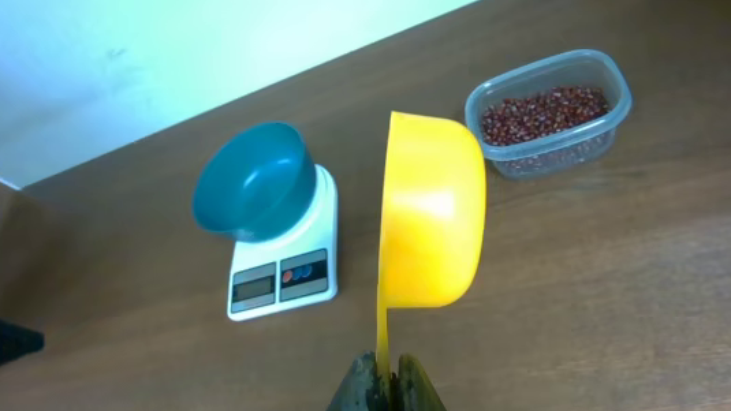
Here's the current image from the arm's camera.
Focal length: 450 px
> For this photo, is the teal bowl located at column 257, row 180 or the yellow scoop located at column 433, row 234 closer to the camera? Reply in plain English.
Going with the yellow scoop.
> Grasp planning: width of the teal bowl located at column 257, row 180? Reply in plain English.
Something like 0.168 metres.
> What's the distance between the yellow scoop located at column 433, row 234 and the white scale located at column 282, row 272? Reply in plain English.
They're about 0.476 metres apart.
> How far does the white scale located at column 282, row 272 lie from the point of view of this shot? Reply in plain English.
About 0.558 metres.
